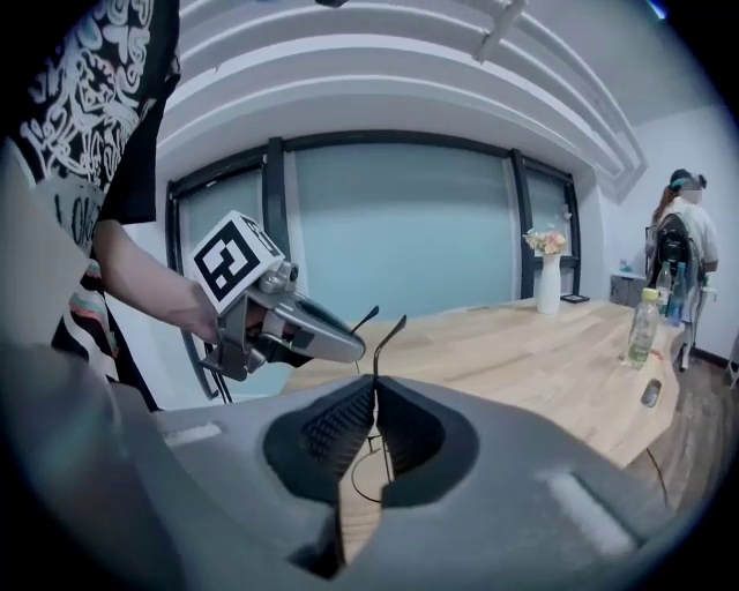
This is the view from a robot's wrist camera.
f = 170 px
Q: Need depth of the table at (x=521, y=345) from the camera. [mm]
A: Somewhere near 353 mm.
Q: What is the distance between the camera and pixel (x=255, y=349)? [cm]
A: Looks like 15.2 cm.
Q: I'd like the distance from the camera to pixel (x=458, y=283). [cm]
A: 106.4 cm, roughly.
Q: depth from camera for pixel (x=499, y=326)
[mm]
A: Estimated at 489 mm.
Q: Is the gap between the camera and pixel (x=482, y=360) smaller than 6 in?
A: no
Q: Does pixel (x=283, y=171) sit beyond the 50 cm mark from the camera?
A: yes
